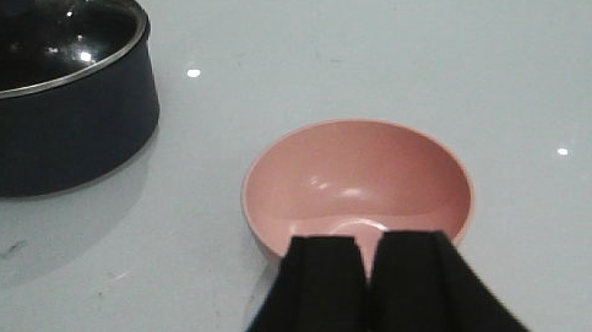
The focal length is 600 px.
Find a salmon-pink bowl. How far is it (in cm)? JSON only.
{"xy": [348, 178], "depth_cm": 40.8}
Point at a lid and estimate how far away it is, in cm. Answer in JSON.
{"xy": [81, 27], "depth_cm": 44.9}
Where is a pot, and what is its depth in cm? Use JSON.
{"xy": [61, 104], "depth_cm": 38.7}
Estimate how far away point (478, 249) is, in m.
0.389
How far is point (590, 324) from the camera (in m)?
0.345
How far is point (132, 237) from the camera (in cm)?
39.7
